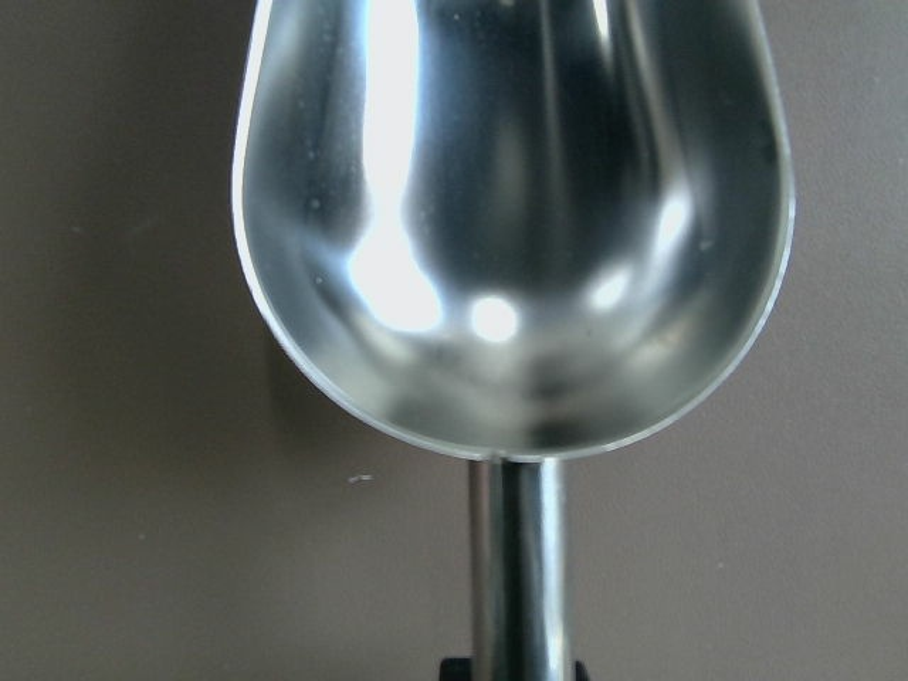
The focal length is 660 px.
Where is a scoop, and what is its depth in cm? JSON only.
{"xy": [515, 209], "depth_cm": 12.9}
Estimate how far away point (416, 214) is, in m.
0.125
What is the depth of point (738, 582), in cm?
16.6
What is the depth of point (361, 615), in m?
0.166
